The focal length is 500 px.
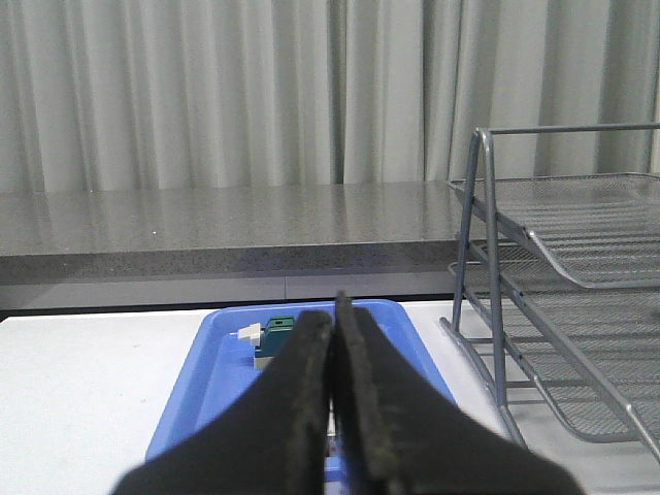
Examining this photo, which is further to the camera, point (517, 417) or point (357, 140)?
point (357, 140)

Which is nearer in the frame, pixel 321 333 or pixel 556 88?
pixel 321 333

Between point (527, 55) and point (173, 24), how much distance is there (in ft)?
2.846

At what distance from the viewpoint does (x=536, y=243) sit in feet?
1.299

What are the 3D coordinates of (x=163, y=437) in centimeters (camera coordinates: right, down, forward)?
(-13.8, 17.6, 42.1)

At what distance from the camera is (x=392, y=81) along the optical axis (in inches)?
48.94

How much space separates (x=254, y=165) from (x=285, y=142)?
0.349 feet

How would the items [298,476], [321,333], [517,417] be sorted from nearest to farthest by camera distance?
[298,476]
[321,333]
[517,417]

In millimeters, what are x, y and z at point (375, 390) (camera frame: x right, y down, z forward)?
(7, 25, 78)

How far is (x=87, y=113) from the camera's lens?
1317 mm

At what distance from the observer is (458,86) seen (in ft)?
4.122

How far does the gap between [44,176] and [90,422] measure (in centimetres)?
101.4

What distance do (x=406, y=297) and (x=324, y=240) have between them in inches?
6.02

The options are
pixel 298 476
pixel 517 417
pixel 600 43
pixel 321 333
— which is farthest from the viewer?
pixel 600 43

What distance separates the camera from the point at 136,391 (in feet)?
1.795

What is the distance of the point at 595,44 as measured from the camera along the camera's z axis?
1241 millimetres

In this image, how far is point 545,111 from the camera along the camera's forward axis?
51.05 inches

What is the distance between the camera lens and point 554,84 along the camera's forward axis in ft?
4.268

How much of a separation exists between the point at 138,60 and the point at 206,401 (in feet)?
3.313

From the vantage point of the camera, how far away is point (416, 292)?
2.531ft

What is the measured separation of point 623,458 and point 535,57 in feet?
3.436

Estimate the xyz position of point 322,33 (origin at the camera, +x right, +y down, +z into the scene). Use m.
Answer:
(-0.020, -0.455, 1.211)

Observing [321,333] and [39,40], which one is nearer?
[321,333]
